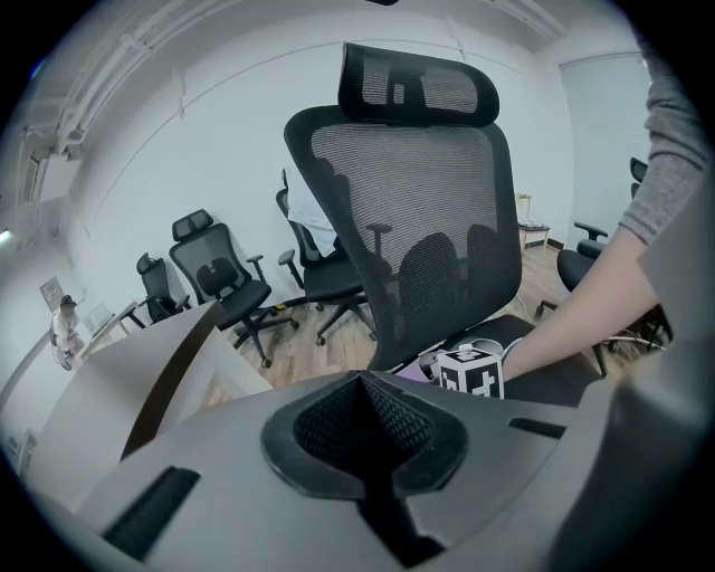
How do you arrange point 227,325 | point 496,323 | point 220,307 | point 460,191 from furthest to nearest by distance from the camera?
1. point 227,325
2. point 496,323
3. point 460,191
4. point 220,307

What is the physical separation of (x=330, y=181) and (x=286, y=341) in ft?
4.10

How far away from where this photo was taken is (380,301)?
29.9 cm

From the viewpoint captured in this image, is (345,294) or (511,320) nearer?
(511,320)

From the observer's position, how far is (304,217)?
3.397 feet

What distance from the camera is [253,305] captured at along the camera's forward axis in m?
0.97

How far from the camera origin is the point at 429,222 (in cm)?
28.6

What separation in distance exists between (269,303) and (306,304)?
1.247 ft

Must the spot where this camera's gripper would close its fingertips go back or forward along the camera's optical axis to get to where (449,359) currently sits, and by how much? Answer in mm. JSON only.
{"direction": "forward", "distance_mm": 106}

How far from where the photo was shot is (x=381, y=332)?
31.2cm

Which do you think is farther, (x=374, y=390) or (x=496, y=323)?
(x=496, y=323)

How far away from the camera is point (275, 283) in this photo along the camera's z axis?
1477 mm

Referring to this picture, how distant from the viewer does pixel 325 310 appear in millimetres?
1443

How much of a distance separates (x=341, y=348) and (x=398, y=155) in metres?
1.04

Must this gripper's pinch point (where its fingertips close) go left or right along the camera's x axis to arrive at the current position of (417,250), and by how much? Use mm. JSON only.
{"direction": "right", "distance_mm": 100}

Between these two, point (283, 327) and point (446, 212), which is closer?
point (446, 212)

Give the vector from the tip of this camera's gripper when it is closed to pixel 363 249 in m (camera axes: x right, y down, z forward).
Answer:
(0.002, -0.119, 0.165)

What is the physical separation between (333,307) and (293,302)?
0.45 metres

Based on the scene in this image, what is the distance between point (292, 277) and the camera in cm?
147.6

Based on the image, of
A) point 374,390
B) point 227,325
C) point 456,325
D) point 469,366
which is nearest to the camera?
point 374,390

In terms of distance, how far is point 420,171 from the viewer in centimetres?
25.9

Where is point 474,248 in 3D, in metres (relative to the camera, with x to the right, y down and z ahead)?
(0.246, -0.086, 0.312)

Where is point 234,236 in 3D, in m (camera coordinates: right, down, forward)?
(-1.045, -0.447, 1.214)

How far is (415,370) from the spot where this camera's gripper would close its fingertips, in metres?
0.26

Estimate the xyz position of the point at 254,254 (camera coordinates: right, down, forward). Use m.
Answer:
(-0.894, -0.303, 1.317)

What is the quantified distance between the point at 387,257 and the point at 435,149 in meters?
0.24

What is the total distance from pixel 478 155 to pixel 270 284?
1631 mm
